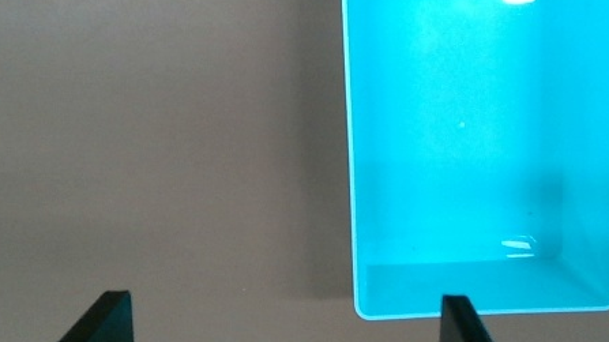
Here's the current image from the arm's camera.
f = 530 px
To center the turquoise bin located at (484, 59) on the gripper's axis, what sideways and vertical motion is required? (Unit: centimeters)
17.6 cm right; 7.3 cm up

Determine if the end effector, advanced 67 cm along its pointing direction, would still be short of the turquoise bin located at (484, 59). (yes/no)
no

